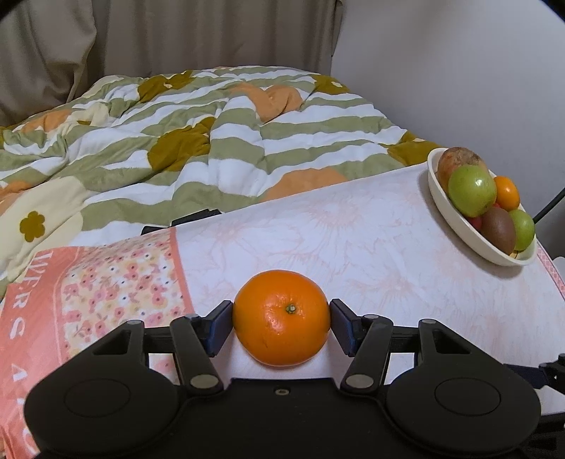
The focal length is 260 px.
What's the camera depth reading for point 370,351? Tell me briefly.
About 79 mm from the camera.
Need the camera-distance difference: point 369,89 minus point 338,351. Tell me briefly.
Approximately 802 mm.
How much farther off is point 317,45 than point 190,213? Answer in a sentence.
It's 645 mm farther away.
How much larger is the depth of point 488,278 than that of point 102,410? Tell me briefly.
182 mm.
Roughly how far is point 190,213 from point 370,351 in the actual scene? Answer in a sentence.
They're about 373 mm apart.
what is distance between point 338,351 and point 102,410
Answer in a sentence.
It's about 153 mm.
Between point 488,278 and point 317,45, what's the distance? Tell me briefly.
Estimated: 1329 mm.
